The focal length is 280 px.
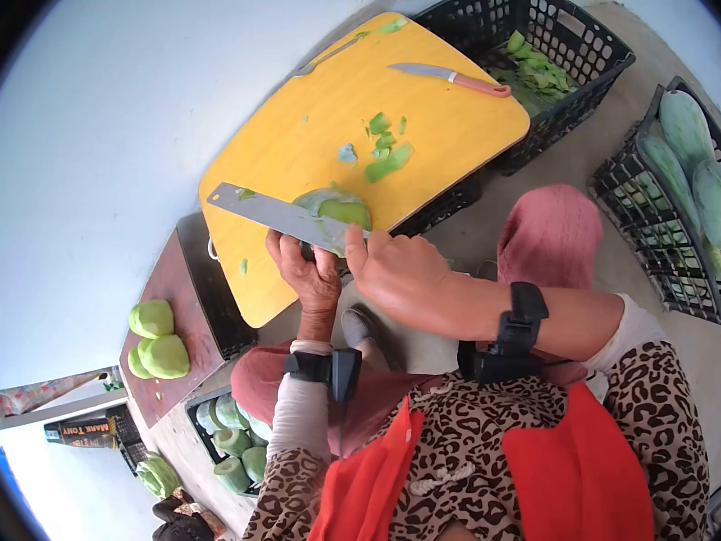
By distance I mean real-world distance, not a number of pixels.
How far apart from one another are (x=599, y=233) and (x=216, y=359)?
0.77 m

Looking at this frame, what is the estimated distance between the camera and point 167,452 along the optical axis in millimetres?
1527

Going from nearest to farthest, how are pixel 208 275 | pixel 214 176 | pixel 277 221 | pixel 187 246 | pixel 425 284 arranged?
pixel 425 284, pixel 277 221, pixel 214 176, pixel 187 246, pixel 208 275

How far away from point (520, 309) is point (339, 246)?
19.6cm

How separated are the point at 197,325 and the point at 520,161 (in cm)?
89.3

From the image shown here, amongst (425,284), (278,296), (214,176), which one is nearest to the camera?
(425,284)

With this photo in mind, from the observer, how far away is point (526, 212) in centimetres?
28.8

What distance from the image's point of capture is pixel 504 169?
576mm

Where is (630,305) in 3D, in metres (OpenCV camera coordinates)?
(0.243, 0.029, 0.160)

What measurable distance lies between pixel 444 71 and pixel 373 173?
212 mm

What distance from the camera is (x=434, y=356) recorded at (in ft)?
2.20

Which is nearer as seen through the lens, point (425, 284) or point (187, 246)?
point (425, 284)

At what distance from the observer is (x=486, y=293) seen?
218mm

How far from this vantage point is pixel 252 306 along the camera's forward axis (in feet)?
1.63

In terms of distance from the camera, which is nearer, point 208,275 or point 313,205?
point 313,205

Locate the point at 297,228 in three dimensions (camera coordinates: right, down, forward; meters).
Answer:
(-0.073, -0.049, 0.314)

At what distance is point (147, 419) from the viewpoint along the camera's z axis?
873mm

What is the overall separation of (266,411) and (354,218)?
0.968ft

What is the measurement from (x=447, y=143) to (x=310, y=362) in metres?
0.35

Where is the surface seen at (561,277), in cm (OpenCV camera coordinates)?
(22.8, 0.6, 25.7)

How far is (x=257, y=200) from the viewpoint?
13.19 inches

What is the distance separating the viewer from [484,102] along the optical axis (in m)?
0.32
